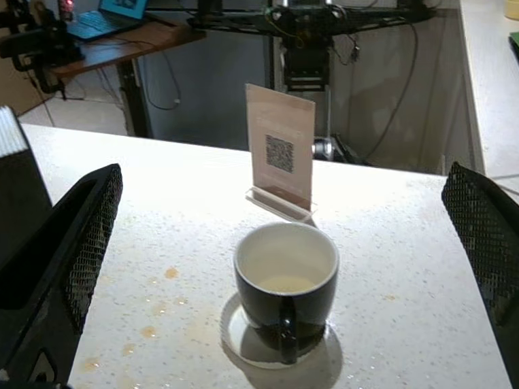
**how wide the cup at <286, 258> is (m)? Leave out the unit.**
0.080

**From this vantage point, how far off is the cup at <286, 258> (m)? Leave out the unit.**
0.403

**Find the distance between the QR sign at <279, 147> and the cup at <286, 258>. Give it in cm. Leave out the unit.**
18.7

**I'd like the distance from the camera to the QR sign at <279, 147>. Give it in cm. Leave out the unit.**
54.7

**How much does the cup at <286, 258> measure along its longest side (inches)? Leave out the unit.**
5.0

